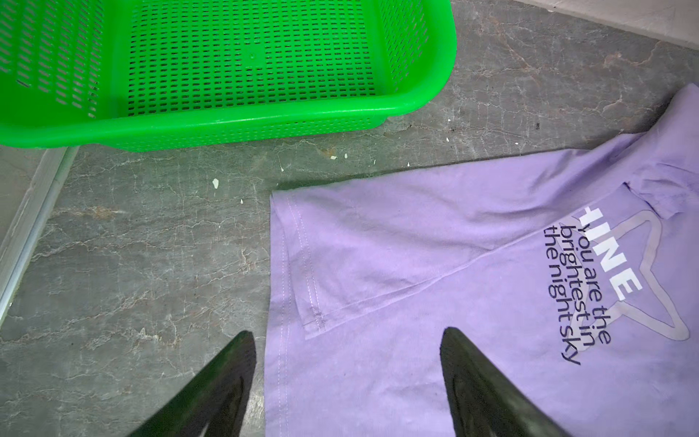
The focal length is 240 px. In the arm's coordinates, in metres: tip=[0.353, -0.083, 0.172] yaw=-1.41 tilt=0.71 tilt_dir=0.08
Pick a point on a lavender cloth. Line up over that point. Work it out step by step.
Lavender cloth: at (540, 251)
Where the gripper would land: (336, 303)
Offset right in the picture ~ 0.229 m
Offset up in the picture ~ 0.048 m
Picture right, in the arm's axes = (cos(yaw), sin(yaw)) = (cos(-1.41), sin(-1.41)) = (0.160, -0.987)
Picture up, in the arm's axes = (-sin(yaw), cos(yaw)) = (0.987, 0.160)
Move = offset right * picture right + offset up * picture up = 0.229 * (0.160, -0.987) + 0.048 * (0.987, 0.160) = (0.084, -0.218) m
Target = tip + move = (0.353, -0.083) + (0.084, -0.218) = (0.437, -0.301) m
Distance to move = sqrt(0.084**2 + (-0.218)**2) = 0.234 m
Lined up before moving (within 0.02 m)? 0.234 >= 0.02, so no
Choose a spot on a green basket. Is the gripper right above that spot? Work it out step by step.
Green basket: at (132, 75)
Where the gripper would land: (336, 303)
Offset right in the picture ~ -0.230 m
Offset up in the picture ~ 0.232 m
Picture right, in the arm's axes = (cos(yaw), sin(yaw)) = (cos(-1.41), sin(-1.41)) = (0.160, -0.987)
Picture up, in the arm's axes = (-sin(yaw), cos(yaw)) = (0.987, 0.160)
Move = offset right * picture right + offset up * picture up = -0.230 * (0.160, -0.987) + 0.232 * (0.987, 0.160) = (0.192, 0.264) m
Target = tip + move = (0.353, -0.083) + (0.192, 0.264) = (0.545, 0.181) m
Distance to move = sqrt(0.192**2 + 0.264**2) = 0.326 m
Lined up (within 0.02 m)? 0.326 >= 0.02, so no
